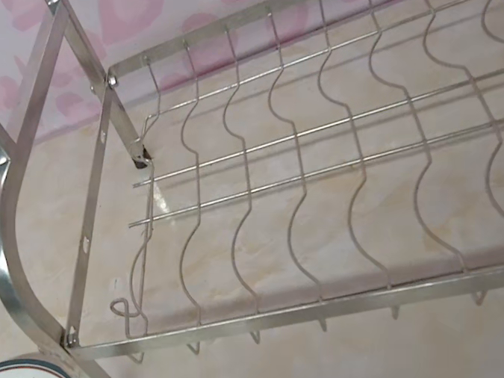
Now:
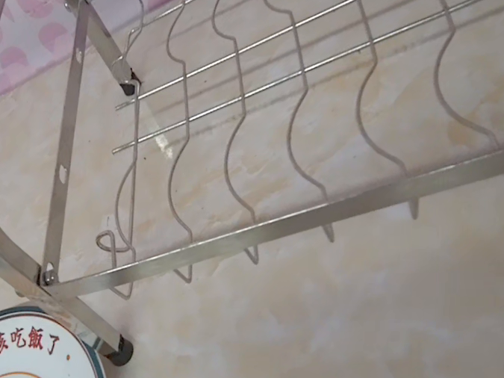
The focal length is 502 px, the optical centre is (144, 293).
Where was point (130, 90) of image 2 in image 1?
[142, 165]
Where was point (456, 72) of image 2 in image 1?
[432, 187]
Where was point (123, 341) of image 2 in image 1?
out of view
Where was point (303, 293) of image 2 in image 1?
[294, 369]
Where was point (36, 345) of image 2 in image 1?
out of view
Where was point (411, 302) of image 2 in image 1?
out of view
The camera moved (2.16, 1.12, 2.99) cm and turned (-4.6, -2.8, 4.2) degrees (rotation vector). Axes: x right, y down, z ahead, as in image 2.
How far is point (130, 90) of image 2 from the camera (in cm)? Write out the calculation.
Same point in image 1: (142, 165)
Lens distortion: small, but non-square pixels can throw off triangulation
Depth ≈ 42.0 cm
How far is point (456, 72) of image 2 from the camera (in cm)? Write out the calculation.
Same point in image 1: (432, 187)
Lens distortion: small, but non-square pixels can throw off triangulation
Depth ≈ 28.1 cm
